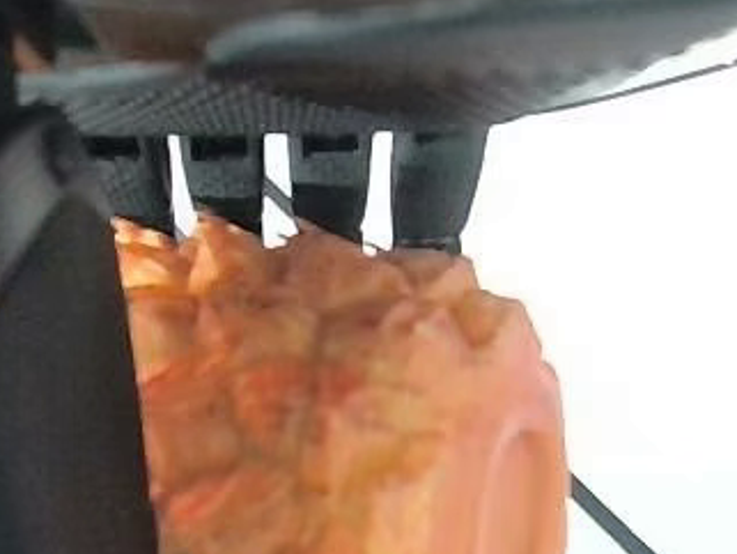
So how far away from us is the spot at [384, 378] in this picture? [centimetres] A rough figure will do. 9 centimetres
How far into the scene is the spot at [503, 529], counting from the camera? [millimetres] 102 millimetres
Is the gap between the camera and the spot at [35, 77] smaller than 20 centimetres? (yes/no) yes
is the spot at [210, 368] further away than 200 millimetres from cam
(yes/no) no
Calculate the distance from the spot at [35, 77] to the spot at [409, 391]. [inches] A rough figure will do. 2 inches
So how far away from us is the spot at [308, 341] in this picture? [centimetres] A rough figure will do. 10 centimetres
